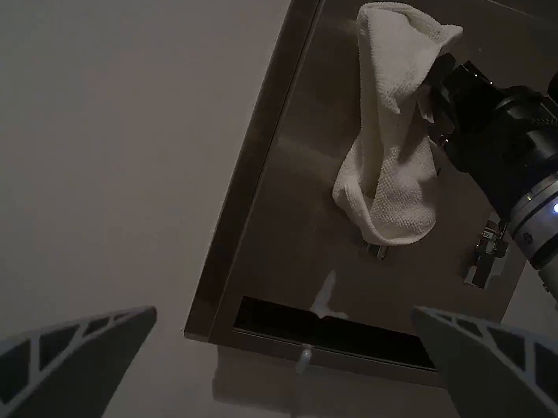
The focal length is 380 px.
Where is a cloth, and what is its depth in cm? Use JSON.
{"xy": [386, 133], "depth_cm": 29.5}
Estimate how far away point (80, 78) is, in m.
0.36
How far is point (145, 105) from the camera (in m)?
0.38
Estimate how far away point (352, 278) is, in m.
0.35
